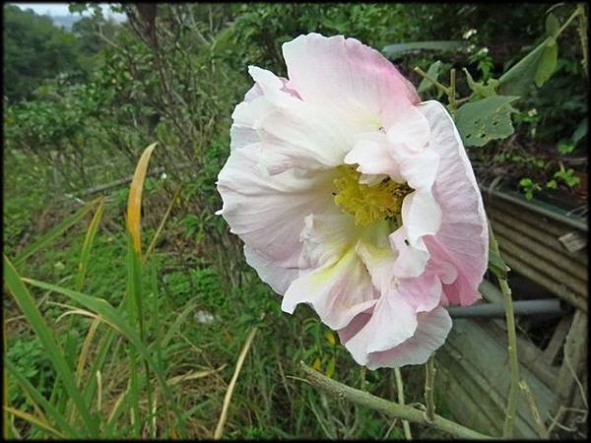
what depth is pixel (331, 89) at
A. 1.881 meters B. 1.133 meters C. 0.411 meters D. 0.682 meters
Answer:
C
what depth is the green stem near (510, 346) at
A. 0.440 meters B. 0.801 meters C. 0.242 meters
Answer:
A
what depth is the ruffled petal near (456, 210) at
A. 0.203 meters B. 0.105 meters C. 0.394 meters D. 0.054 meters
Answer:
C
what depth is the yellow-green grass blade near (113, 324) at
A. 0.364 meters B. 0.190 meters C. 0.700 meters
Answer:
C
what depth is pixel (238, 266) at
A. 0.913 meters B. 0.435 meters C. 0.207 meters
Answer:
A
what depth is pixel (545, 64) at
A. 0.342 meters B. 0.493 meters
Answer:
B
